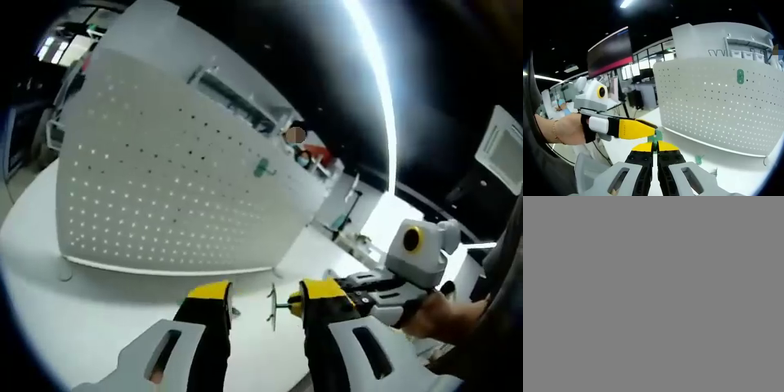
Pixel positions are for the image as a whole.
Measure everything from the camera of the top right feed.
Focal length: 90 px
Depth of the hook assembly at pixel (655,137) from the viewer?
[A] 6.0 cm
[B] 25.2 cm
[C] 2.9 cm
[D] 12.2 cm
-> D
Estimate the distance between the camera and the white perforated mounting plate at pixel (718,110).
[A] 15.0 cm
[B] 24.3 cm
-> B
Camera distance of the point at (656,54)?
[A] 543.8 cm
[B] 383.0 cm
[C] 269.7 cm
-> B
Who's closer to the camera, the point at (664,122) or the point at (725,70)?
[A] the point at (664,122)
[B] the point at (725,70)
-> B
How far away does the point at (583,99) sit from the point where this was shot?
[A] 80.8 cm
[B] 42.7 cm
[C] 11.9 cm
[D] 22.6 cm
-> C
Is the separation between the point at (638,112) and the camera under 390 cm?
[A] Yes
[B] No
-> A
